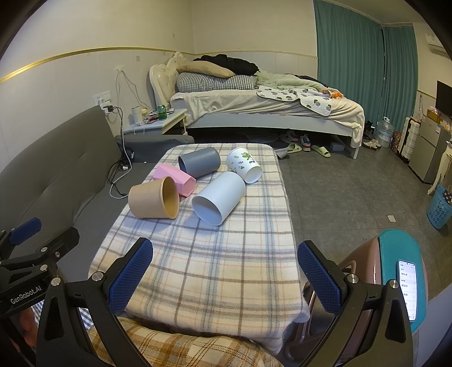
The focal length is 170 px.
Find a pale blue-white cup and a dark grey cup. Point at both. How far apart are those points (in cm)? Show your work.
Pale blue-white cup: pixel (219, 198), depth ≈ 30.7 cm
Dark grey cup: pixel (199, 162), depth ≈ 44.0 cm
Offset in the image plane ≈ 10.1 cm
Depth offset = 44.0 − 30.7 = 13.3 cm
Distance = √(offset in the image plane² + depth offset²) = √(10.1² + 13.3²) = 16.7 cm
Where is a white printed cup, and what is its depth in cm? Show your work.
Pixel: (244, 164)
Edge pixels: (231, 151), (256, 181)
Span in the image = √((256 − 231)² + (181 − 151)²) = 39 px
Actual span ≈ 10.0 cm
Depth = focal length × actual span / span in the image = 170 × 10.0 / 39 = 43.6 cm
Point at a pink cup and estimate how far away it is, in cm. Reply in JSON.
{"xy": [175, 176], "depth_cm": 39.0}
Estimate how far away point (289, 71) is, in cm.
228.1
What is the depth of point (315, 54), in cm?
197.6
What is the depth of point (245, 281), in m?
0.24
